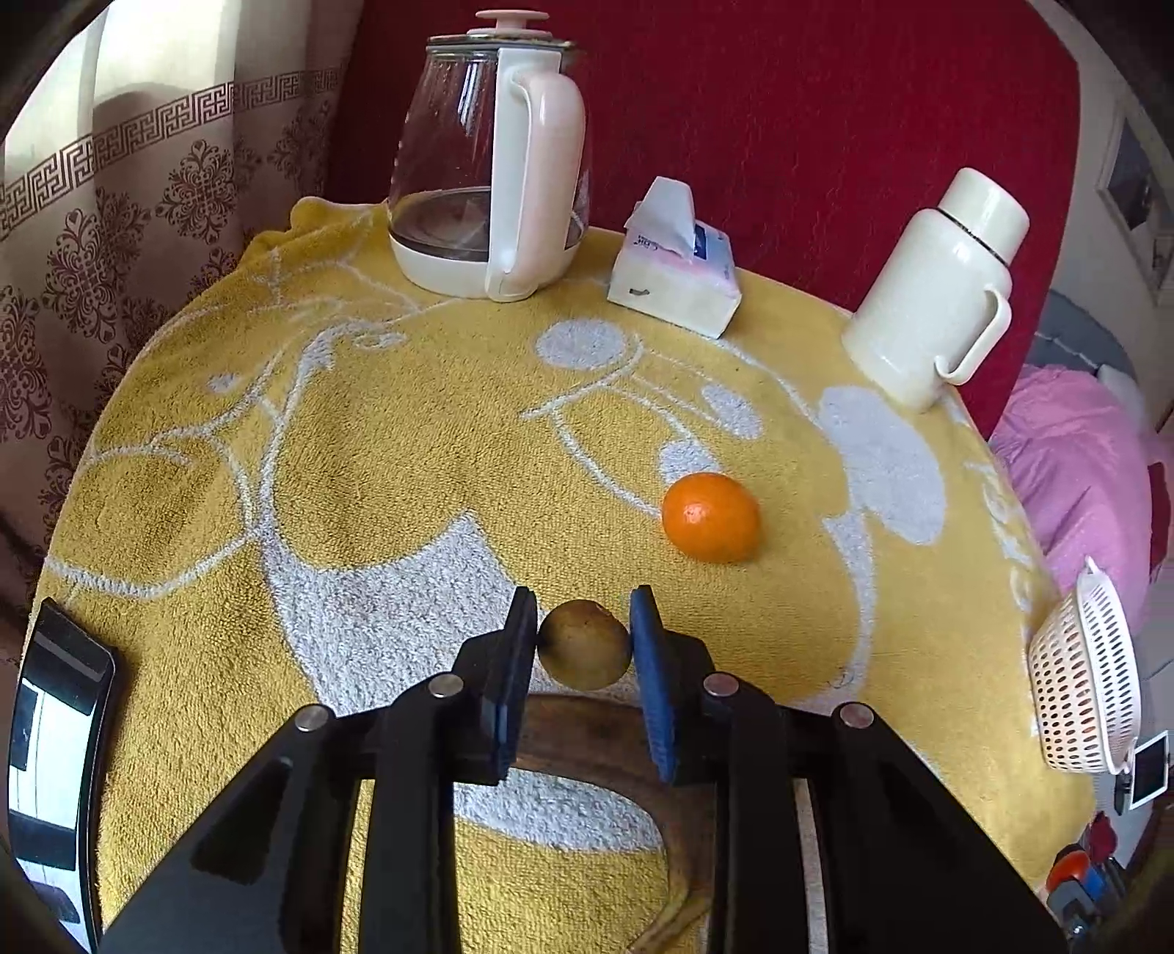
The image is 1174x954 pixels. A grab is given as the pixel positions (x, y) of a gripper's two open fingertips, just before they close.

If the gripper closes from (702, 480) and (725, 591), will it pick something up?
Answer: Yes

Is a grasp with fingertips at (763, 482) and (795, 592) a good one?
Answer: No

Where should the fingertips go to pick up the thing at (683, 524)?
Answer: [[627, 533], [769, 531]]

